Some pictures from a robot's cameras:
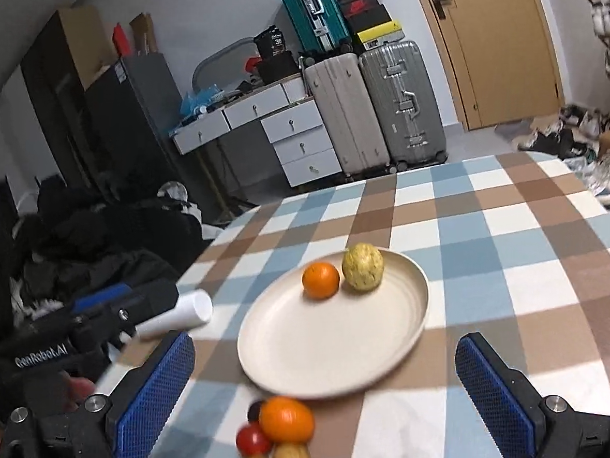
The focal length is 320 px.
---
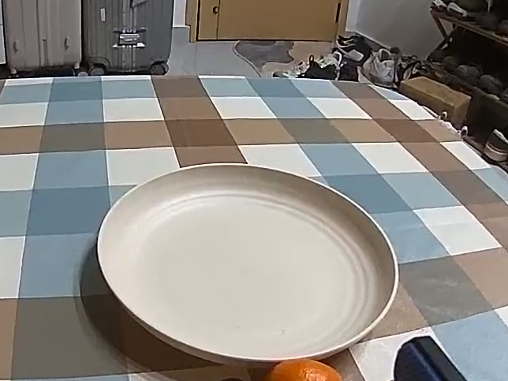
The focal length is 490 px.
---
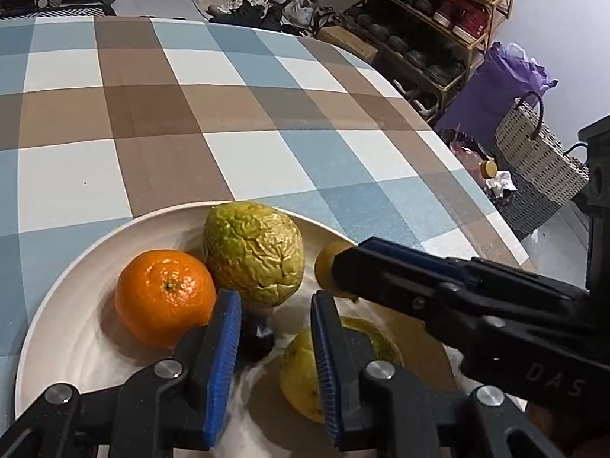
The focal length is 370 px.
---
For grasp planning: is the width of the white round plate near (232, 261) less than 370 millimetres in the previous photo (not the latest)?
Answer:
yep
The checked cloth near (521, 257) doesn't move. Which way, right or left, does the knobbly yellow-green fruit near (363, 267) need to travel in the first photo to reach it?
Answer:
right
